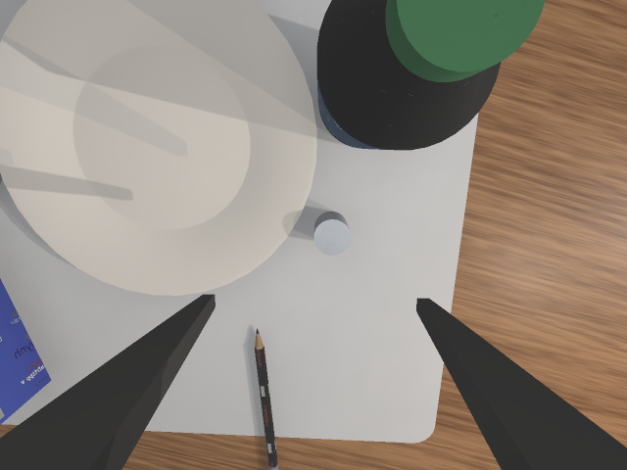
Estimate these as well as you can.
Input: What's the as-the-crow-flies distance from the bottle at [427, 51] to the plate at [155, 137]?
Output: around 21.7 cm
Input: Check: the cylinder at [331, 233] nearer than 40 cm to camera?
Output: yes
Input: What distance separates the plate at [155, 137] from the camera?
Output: around 24.6 cm
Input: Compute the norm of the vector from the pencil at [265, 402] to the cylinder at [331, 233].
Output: around 15.5 cm
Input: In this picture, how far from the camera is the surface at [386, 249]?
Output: around 26.6 cm
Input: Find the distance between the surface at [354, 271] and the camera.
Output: around 27.1 cm
